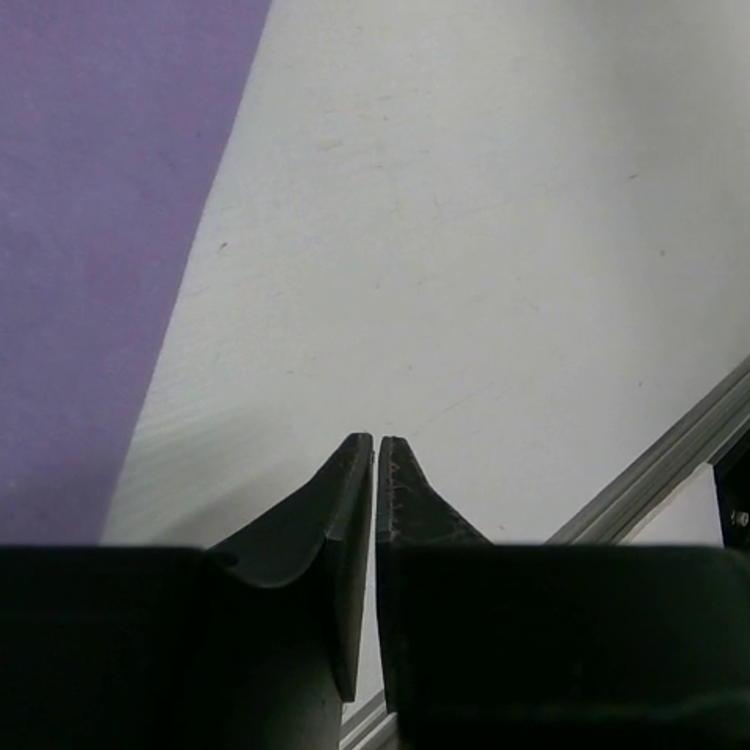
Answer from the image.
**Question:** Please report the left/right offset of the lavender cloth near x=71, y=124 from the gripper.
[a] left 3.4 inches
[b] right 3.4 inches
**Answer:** a

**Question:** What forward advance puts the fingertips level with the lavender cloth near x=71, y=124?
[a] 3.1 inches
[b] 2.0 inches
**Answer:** a

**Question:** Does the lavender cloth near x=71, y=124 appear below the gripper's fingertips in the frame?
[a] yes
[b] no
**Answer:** b

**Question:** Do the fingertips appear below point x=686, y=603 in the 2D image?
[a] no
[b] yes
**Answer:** a

